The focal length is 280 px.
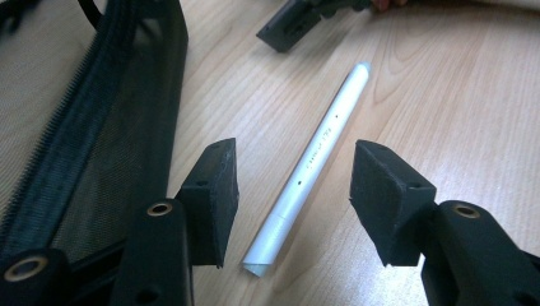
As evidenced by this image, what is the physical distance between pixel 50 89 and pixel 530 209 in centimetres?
30.8

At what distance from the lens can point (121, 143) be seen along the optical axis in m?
0.105

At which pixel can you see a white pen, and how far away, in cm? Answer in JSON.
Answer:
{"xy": [319, 152], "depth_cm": 15.2}

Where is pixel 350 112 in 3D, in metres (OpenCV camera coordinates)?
(0.051, -0.024, 0.170)

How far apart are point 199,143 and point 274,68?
0.078 metres

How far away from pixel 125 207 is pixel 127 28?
0.072 m

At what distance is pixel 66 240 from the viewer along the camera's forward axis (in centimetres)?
7.8

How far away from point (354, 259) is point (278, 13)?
6.01 inches

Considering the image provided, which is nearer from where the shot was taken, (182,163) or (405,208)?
(405,208)

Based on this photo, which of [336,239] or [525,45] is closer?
[336,239]

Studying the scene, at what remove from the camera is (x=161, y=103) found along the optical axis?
0.467 feet

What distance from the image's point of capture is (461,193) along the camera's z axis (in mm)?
147

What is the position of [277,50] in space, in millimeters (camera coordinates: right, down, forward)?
(6, -74, 200)

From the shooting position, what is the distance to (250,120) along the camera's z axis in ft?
0.576

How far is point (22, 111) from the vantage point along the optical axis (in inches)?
7.42

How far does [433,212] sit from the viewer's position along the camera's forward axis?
0.073m

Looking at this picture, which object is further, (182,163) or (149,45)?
(182,163)

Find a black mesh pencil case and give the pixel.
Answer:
(82, 128)

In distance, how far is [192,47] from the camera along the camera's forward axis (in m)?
0.212
